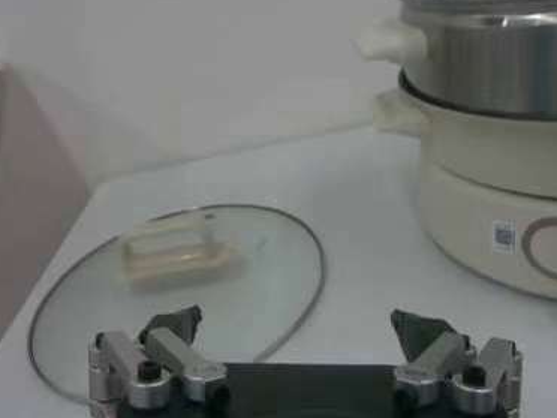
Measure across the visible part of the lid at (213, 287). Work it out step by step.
Physical span ≈ 28.3 cm
Endpoints: (30, 331), (324, 261)
Apparent span = √((324 - 30)² + (331 - 261)²) = 302 px
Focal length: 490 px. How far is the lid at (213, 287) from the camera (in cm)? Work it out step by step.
Depth = focal length × physical span / apparent span = 490 × 28.3 / 302 = 45.9 cm
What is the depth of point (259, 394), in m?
0.145
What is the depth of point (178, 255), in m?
0.455
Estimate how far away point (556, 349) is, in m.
0.330
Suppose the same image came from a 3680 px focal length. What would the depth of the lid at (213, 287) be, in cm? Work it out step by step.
Depth = focal length × physical span / apparent span = 3680 × 28.3 / 302 = 344.8 cm
